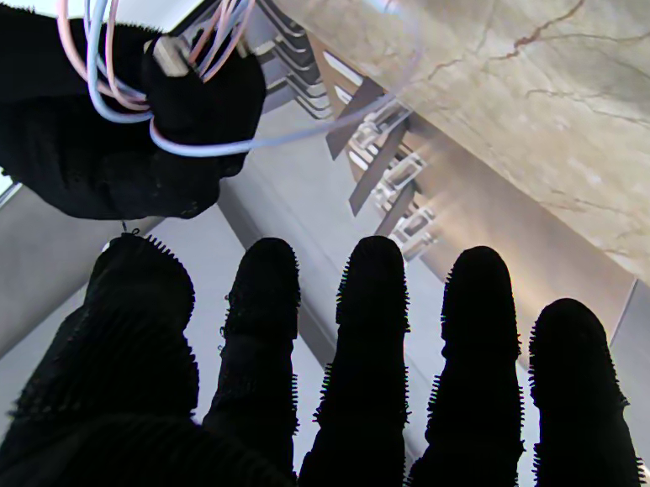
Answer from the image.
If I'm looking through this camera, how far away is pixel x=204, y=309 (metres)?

About 0.667 metres

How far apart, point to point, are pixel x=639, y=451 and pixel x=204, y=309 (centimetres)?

About 53.9 centimetres

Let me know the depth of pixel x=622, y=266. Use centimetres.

About 40.8 centimetres

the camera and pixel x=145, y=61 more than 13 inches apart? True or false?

False

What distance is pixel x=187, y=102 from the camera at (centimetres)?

About 15.4 centimetres

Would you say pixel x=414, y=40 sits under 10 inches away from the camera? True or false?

False

